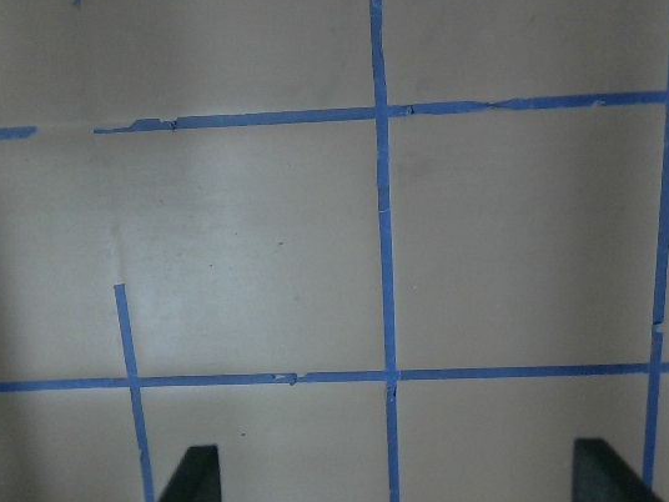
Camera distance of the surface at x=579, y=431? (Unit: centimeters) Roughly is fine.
The surface at x=579, y=431 sits about 54 cm away.

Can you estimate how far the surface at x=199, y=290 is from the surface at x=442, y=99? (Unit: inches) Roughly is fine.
About 11 in, straight-line.

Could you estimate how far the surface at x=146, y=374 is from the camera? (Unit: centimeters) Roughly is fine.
56 cm.

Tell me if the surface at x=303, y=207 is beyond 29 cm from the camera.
yes

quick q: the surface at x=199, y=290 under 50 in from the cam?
yes

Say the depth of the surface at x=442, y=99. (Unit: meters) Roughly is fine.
Its depth is about 0.48 m.

